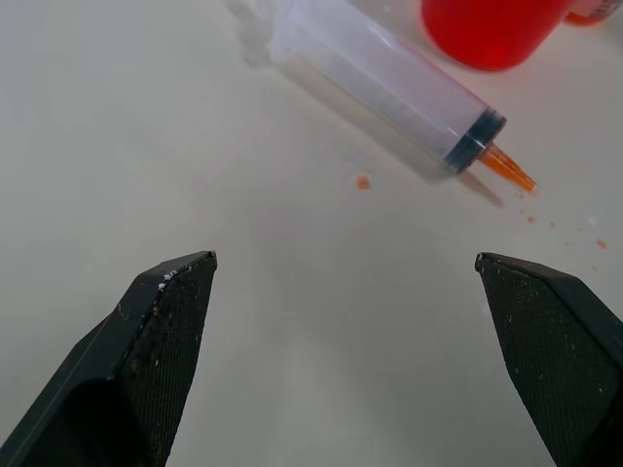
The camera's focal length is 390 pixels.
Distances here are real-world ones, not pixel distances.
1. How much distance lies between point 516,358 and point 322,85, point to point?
164 millimetres
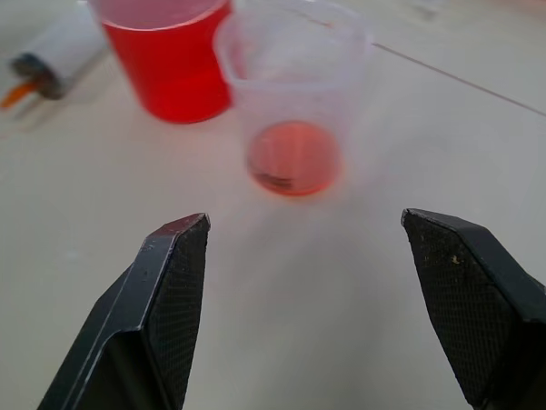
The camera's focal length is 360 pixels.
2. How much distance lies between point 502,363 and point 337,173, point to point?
169 millimetres
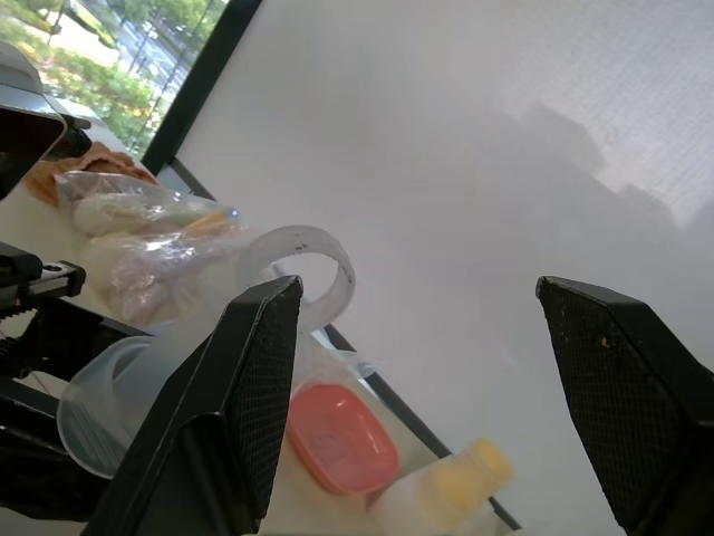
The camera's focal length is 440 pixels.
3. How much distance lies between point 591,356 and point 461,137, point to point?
642 millimetres
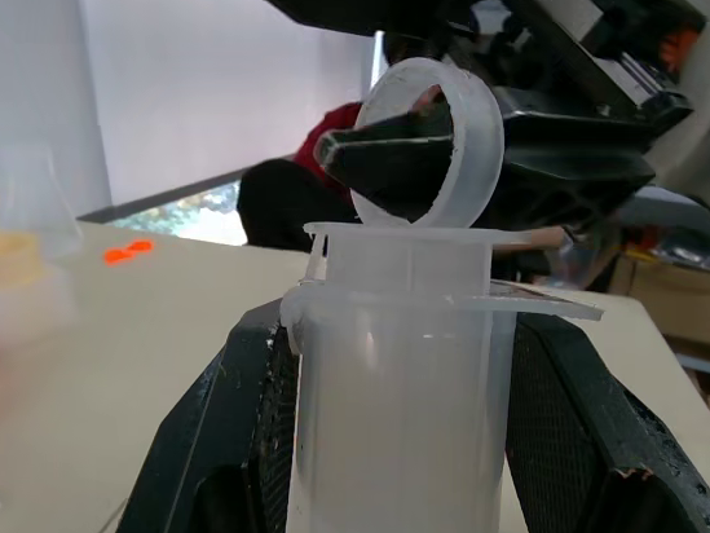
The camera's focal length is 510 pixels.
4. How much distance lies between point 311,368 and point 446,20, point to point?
95 millimetres
